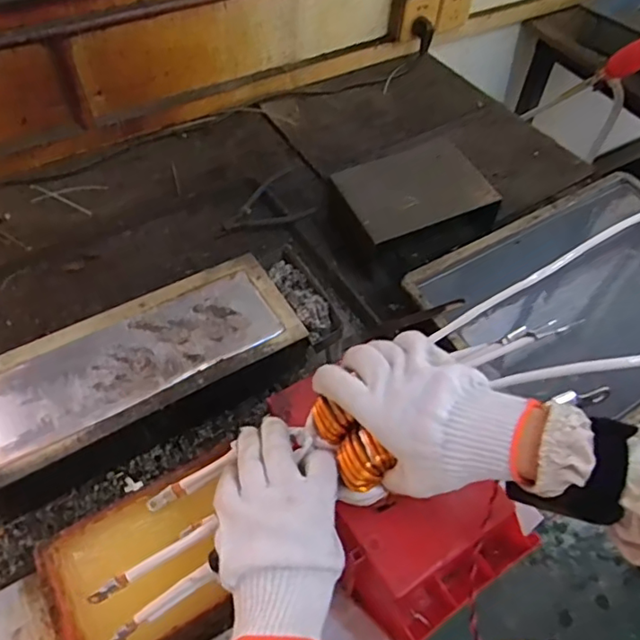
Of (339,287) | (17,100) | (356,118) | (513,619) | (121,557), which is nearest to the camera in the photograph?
(121,557)

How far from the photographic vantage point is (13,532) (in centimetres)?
57.8

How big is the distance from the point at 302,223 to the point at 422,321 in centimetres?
24.9

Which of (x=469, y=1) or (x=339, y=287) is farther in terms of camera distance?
(x=469, y=1)

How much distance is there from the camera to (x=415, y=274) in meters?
0.702

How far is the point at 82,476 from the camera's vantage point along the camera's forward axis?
0.606 m

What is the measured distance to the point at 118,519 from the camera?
0.530 m

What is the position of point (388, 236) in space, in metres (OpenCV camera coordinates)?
(0.091, -0.112, 0.747)

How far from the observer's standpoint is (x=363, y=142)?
0.991 meters

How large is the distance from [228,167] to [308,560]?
686 mm

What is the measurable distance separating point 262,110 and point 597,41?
2.582ft

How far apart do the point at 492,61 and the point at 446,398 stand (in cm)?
135.0

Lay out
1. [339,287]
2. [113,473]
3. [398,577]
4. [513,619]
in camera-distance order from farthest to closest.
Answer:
1. [513,619]
2. [339,287]
3. [113,473]
4. [398,577]

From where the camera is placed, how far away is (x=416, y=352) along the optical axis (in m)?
0.428

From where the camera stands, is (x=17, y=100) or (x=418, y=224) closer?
(x=418, y=224)

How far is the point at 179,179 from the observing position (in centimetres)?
90.4

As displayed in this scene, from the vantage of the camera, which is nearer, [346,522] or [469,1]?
[346,522]

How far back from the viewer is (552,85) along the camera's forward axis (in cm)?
139.6

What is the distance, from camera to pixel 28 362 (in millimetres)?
593

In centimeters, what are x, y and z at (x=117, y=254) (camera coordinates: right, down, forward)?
(-27.9, -9.1, 78.8)

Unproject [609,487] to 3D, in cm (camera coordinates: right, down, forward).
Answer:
(17.8, 10.3, 34.4)

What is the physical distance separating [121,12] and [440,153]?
20.36 inches

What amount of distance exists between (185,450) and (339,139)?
0.621 meters
